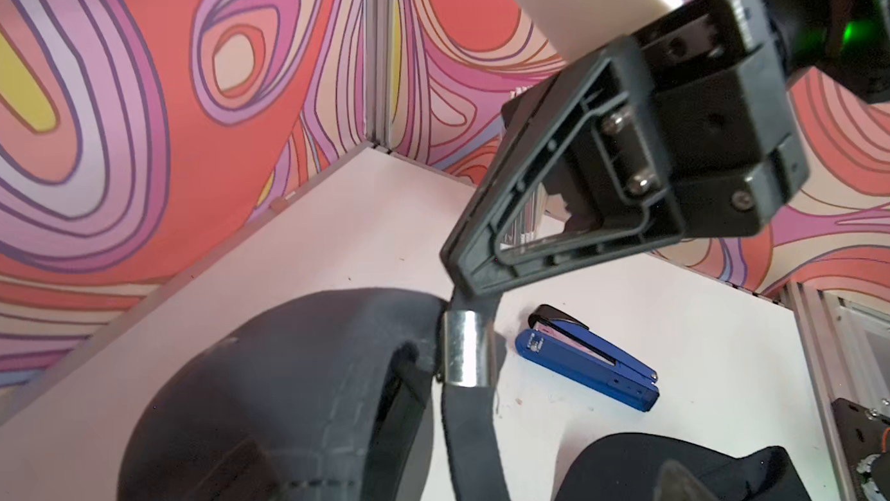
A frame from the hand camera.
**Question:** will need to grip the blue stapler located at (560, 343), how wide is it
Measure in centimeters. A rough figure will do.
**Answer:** Around 5 centimeters

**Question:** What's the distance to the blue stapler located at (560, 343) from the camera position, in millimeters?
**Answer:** Around 467 millimeters

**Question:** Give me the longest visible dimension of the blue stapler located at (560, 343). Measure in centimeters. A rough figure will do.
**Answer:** Around 14 centimeters

